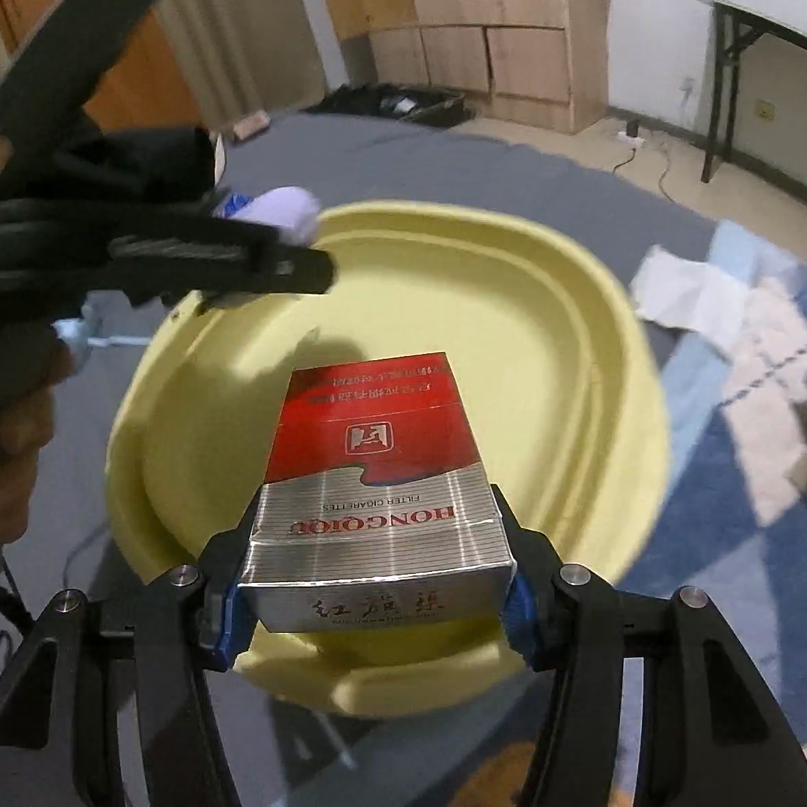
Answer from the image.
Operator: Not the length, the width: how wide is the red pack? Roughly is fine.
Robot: 56 mm.
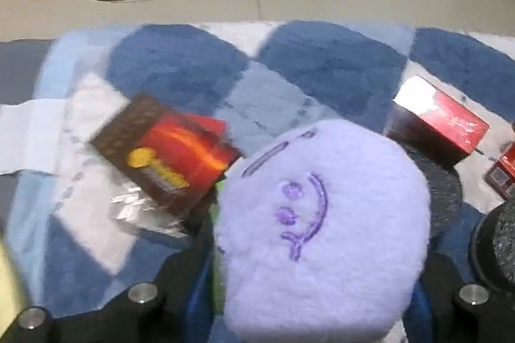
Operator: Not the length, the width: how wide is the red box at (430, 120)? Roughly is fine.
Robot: 35 mm.
